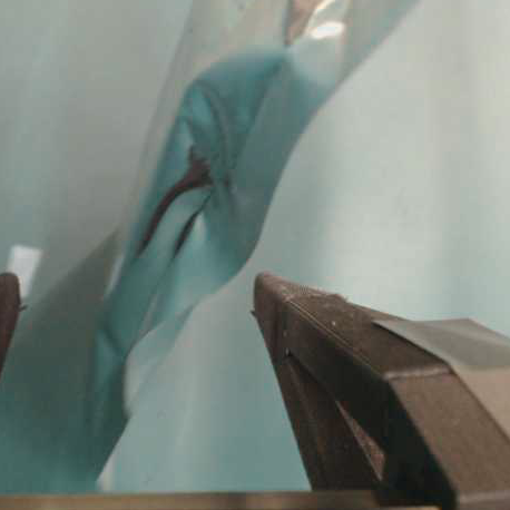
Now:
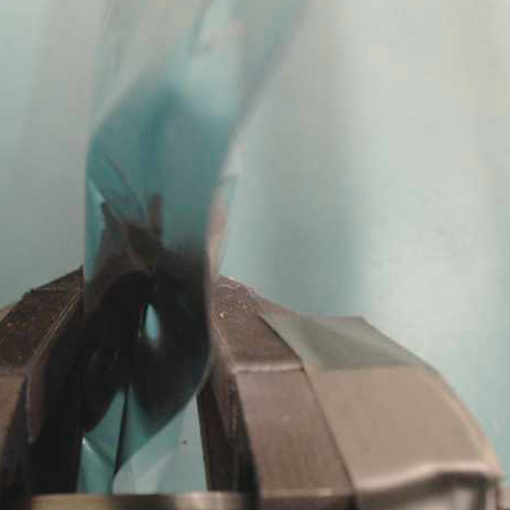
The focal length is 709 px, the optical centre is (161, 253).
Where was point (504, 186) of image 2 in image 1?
[445, 233]
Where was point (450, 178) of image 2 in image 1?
[402, 221]
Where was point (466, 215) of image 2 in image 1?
[412, 252]
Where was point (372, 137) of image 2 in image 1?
[343, 179]
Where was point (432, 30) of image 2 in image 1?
[401, 101]
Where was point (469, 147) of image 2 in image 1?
[420, 198]
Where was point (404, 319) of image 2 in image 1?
hidden
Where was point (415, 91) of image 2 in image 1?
[382, 148]
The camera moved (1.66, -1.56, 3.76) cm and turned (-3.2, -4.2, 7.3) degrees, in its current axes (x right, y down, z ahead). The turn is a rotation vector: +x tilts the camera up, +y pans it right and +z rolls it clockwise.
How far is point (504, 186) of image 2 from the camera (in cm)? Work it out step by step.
In image 1: (445, 233)
Lens distortion: small
Corrected for the turn = (445, 233) rotated by (3.2, 4.2, -7.3) degrees = (501, 151)
Disparity in y = 151 − 186 = -35 px
Pixels from centre = 151 − 253 = -102 px
Depth = (focal length × move down − pixels from centre × move ahead) ÷ disparity = (709 × (-1.56) − (-102) × 3.76) ÷ (-35) = (-1106.04 − (-383.52)) ÷ (-35) = -722.52 ÷ (-35) = 20.6 cm
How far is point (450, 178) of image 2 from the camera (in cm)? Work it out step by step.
In image 1: (402, 221)
Lens distortion: small
Corrected for the turn = (402, 221) rotated by (3.2, 4.2, -7.3) degrees = (454, 145)
Disparity in y = 145 − 178 = -33 px
Pixels from centre = 145 − 253 = -108 px
Depth = (focal length × move down − pixels from centre × move ahead) ÷ disparity = (709 × (-1.56) − (-108) × 3.76) ÷ (-33) = (-1106.04 − (-406.08)) ÷ (-33) = -699.96 ÷ (-33) = 21.2 cm
